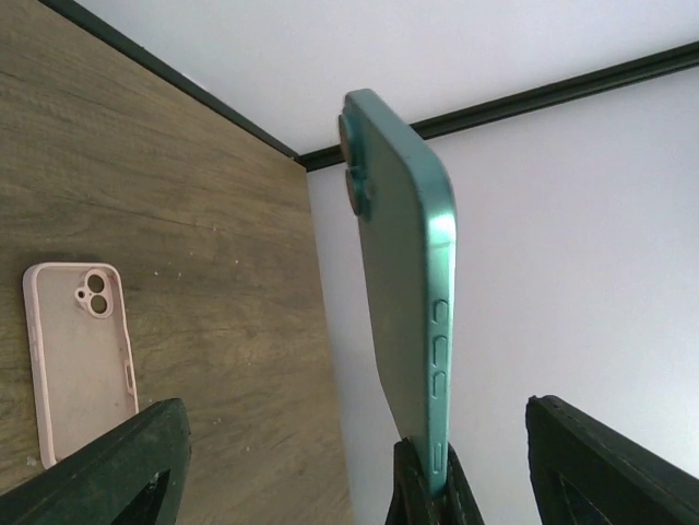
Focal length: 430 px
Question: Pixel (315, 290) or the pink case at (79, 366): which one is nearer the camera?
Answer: the pink case at (79, 366)

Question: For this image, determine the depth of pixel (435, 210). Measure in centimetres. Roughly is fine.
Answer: 9 cm

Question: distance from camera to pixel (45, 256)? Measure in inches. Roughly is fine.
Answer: 13 in

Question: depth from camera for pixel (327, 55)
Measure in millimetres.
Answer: 564 mm

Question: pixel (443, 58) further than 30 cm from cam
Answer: yes

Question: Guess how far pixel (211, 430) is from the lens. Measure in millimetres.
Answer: 458 mm

